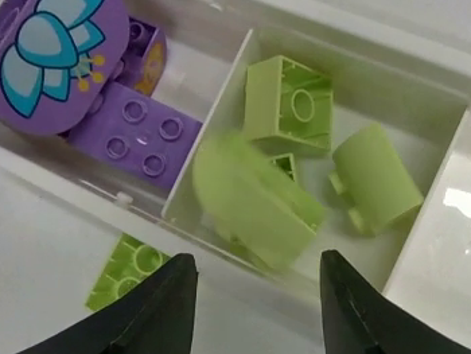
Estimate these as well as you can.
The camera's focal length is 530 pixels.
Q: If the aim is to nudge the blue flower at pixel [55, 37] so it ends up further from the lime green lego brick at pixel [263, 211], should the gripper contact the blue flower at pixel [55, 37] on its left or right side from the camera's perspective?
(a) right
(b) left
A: a
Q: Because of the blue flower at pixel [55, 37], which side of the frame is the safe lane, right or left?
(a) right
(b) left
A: a
